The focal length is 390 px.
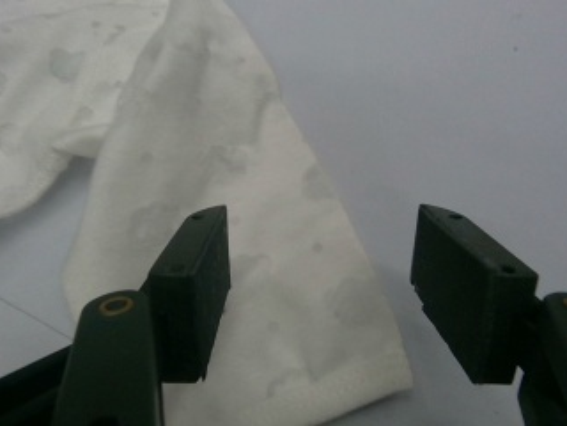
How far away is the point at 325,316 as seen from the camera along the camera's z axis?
0.120m

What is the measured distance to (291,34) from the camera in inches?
6.89

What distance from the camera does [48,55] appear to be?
0.169m

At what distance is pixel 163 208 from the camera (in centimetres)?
11.3

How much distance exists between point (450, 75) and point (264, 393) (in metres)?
0.143

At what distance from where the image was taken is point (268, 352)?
0.116 m

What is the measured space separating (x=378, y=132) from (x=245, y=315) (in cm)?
8.6

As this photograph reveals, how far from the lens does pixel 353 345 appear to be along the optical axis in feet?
0.382

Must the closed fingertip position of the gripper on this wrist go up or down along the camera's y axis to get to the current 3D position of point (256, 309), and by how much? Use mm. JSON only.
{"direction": "down", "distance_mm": 24}

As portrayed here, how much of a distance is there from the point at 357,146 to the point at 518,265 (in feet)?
0.289

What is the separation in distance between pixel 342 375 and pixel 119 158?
3.64 inches

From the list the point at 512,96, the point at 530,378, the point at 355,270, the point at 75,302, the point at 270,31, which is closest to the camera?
the point at 530,378

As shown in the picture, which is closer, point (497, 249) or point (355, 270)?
point (497, 249)

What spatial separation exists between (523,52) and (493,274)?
0.470 ft

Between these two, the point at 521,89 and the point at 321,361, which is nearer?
the point at 321,361

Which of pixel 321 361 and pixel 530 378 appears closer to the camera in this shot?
pixel 530 378

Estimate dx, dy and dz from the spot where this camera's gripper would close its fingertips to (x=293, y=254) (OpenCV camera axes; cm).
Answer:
(-0.6, 0.8, 1.7)

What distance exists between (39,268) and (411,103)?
152 millimetres

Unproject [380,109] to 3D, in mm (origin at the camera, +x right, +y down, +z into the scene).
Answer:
(39, -42, 155)

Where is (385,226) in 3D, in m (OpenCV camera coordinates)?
(0.036, 0.005, 0.134)

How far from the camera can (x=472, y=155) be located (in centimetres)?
14.5

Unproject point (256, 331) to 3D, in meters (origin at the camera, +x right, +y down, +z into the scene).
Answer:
(-0.008, 0.036, 0.118)

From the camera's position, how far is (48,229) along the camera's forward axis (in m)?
0.138

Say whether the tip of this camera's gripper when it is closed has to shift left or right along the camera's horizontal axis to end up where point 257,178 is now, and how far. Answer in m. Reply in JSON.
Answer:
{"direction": "left", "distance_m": 0.019}

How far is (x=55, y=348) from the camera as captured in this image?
0.120 metres

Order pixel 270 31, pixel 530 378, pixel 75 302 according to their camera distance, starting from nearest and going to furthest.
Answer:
1. pixel 530 378
2. pixel 75 302
3. pixel 270 31

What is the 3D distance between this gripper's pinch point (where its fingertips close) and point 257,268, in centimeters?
2.6
